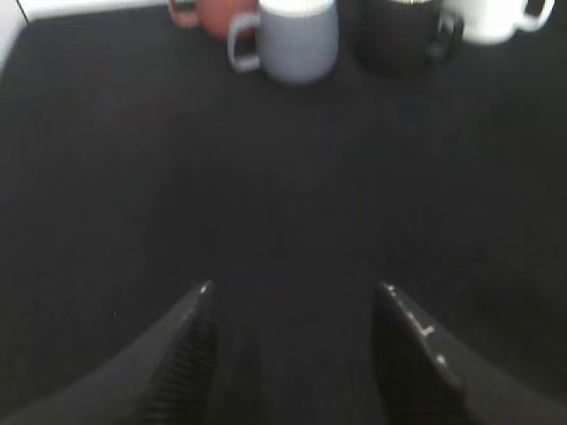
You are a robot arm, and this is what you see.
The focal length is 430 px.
Please determine whether pixel x=399, y=177 is closer to the camera than pixel x=15, y=102. Yes or no? Answer: yes
farther from camera: pixel x=245, y=195 or pixel x=241, y=22? Answer: pixel x=241, y=22
Checking: how far is pixel x=160, y=136 from my camera right now? Answer in cm. Digits only. Answer: 42
How far off is pixel x=557, y=171 from whoever took this picture? Answer in cm. Digits only. Answer: 38
